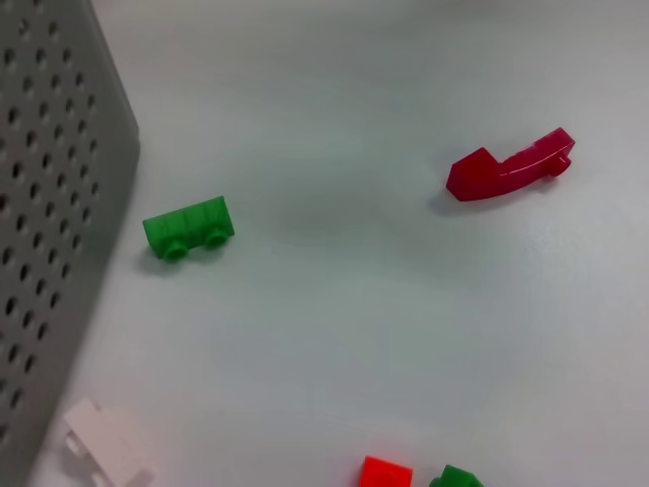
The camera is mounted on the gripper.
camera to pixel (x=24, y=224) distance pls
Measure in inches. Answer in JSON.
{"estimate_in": 6.7}
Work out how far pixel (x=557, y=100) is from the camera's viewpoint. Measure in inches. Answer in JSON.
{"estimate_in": 10.6}
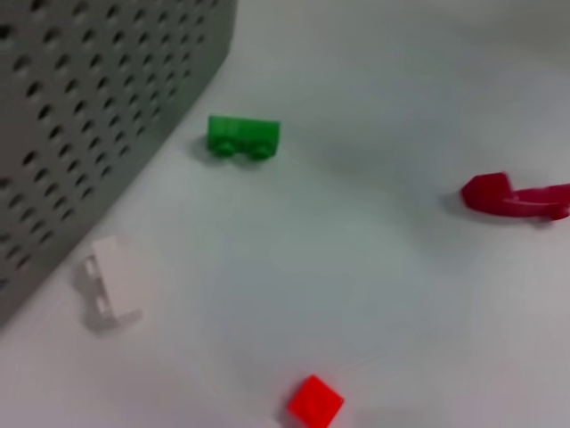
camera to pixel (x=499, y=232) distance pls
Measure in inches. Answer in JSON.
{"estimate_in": 9.8}
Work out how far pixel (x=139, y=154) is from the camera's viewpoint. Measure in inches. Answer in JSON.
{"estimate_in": 8.4}
